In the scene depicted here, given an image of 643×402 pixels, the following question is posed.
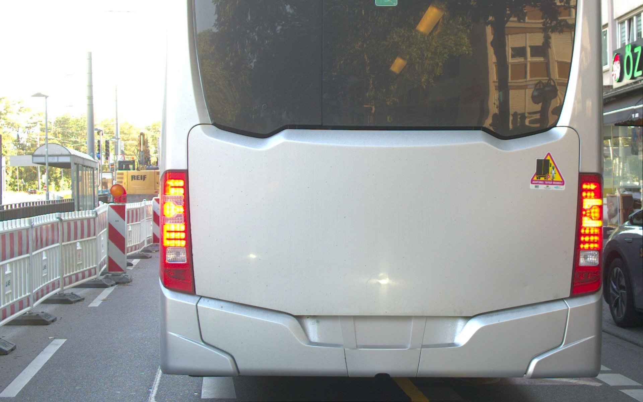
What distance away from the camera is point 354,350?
6276 mm

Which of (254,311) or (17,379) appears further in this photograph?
(17,379)

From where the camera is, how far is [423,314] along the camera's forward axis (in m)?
6.31

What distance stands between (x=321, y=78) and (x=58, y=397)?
3.20 metres

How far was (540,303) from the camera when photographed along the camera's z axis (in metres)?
6.29

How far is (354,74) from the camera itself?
6.31 meters

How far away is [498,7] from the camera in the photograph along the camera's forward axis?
6.30 meters

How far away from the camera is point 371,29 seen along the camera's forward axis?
20.7 feet

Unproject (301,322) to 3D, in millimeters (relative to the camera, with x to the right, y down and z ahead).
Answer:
(-99, 682, 6293)

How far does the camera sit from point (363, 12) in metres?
6.26

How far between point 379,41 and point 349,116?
1.44 ft

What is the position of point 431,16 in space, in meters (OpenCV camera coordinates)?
(0.61, -0.98, 6.29)

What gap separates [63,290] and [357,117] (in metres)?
8.54

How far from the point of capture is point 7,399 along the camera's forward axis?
7.85 m

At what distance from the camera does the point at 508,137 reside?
636 centimetres

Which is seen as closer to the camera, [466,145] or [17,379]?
[466,145]

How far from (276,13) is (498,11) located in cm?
122

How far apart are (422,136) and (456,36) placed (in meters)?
0.57

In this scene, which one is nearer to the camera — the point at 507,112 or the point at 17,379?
the point at 507,112

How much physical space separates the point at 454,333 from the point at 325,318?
71cm

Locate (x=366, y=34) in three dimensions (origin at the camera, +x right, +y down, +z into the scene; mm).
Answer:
(256, -884, 6276)
